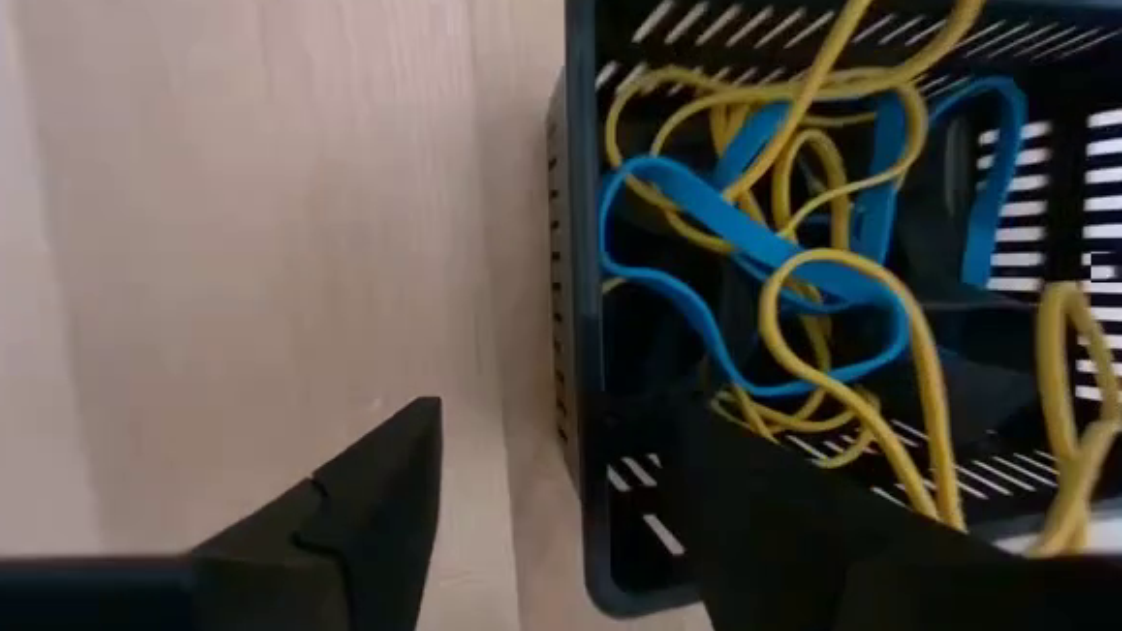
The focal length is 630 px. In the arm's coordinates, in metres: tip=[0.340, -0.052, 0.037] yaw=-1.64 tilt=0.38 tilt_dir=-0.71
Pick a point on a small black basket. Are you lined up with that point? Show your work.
Small black basket: pixel (574, 264)
Where the gripper would land: (560, 424)
Gap right in the picture ~ -0.001 m
Gap up in the picture ~ 0.028 m
Picture right, in the arm's axes = (cos(yaw), sin(yaw)) = (cos(-1.64), sin(-1.64)) = (-0.069, -0.998)
Picture up, in the arm's axes = (-sin(yaw), cos(yaw)) = (0.998, -0.069)
Move = gap right * picture right + gap up * picture up = -0.001 * (-0.069, -0.998) + 0.028 * (0.998, -0.069) = (0.028, -0.001) m
Goal = tip + move = (0.340, -0.052) + (0.028, -0.001) = (0.368, -0.053) m
Length of the move = sqrt(0.028**2 + (-0.001)**2) = 0.028 m
Lined up (within 0.02 m)? 0.028 >= 0.02, so no
